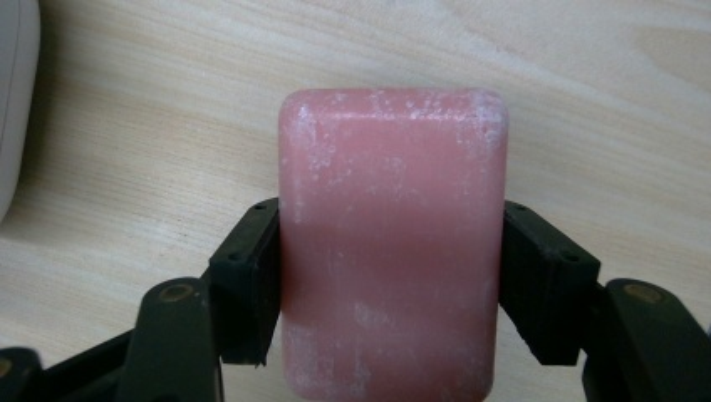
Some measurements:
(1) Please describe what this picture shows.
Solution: A pink, rounded rectangular block resembling a bar of soap is held between two black gripper fingers above a light wood-grain surface, with part of a pale object at the left edge.
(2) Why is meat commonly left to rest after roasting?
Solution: Resting allows the juices to redistribute, so that the meat remains moist when it is carved.
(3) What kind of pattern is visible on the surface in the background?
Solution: A streaked wood grain
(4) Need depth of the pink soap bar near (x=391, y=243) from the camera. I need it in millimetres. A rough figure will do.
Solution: 80 mm
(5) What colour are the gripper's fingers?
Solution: The gripper's fingers are black.
